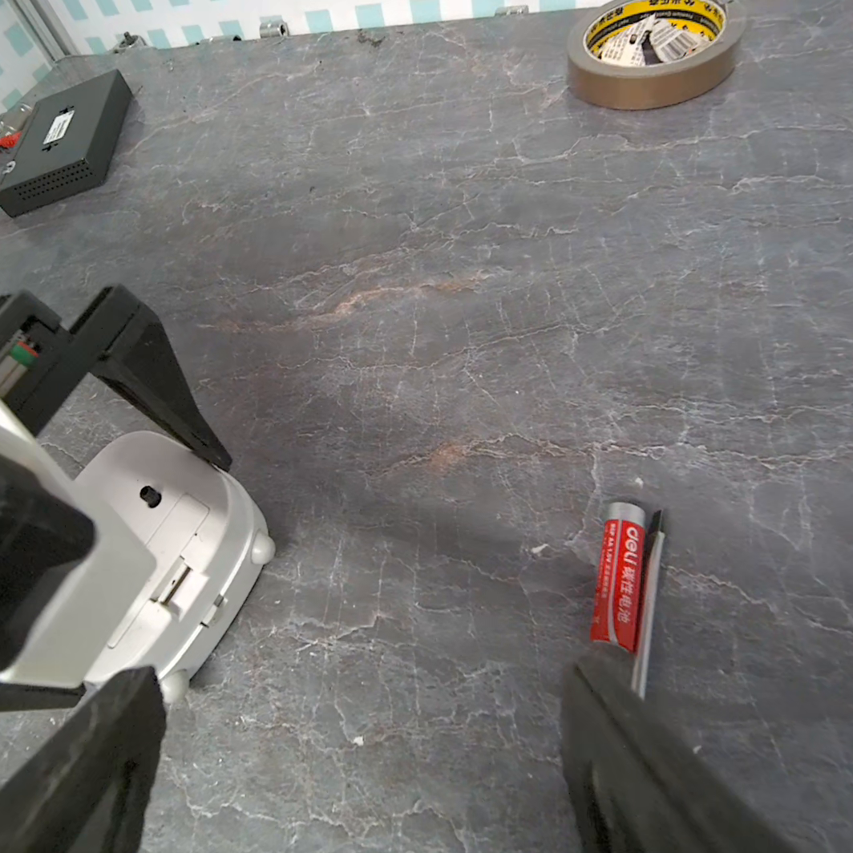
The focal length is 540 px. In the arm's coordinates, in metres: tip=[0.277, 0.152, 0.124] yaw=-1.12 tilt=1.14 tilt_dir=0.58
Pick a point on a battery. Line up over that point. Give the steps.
Battery: pixel (618, 588)
Going straight down, the gripper lands at: (451, 776)
Offset right in the picture ~ 0.065 m
Offset up in the picture ~ 0.050 m
Picture right, in the arm's axes = (cos(yaw), sin(yaw)) = (cos(-1.12), sin(-1.12)) = (0.436, -0.900)
Picture up, in the arm's axes = (-sin(yaw), cos(yaw)) = (0.900, 0.436)
Move = offset right * picture right + offset up * picture up = 0.065 * (0.436, -0.900) + 0.050 * (0.900, 0.436) = (0.073, -0.037) m
Target = tip + move = (0.277, 0.152) + (0.073, -0.037) = (0.350, 0.115) m
Distance to move = sqrt(0.073**2 + (-0.037)**2) = 0.082 m
Already lined up (within 0.02 m)? 0.082 >= 0.02, so no
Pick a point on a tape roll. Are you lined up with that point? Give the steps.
Tape roll: pixel (607, 44)
Going straight down, the gripper lands at: (451, 776)
Offset right in the picture ~ 0.146 m
Offset up in the picture ~ 0.384 m
Picture right, in the arm's axes = (cos(yaw), sin(yaw)) = (cos(-1.12), sin(-1.12)) = (0.436, -0.900)
Picture up, in the arm's axes = (-sin(yaw), cos(yaw)) = (0.900, 0.436)
Move = offset right * picture right + offset up * picture up = 0.146 * (0.436, -0.900) + 0.384 * (0.900, 0.436) = (0.409, 0.036) m
Target = tip + move = (0.277, 0.152) + (0.409, 0.036) = (0.686, 0.188) m
Distance to move = sqrt(0.409**2 + 0.036**2) = 0.411 m
Lined up (within 0.02 m)? 0.411 >= 0.02, so no
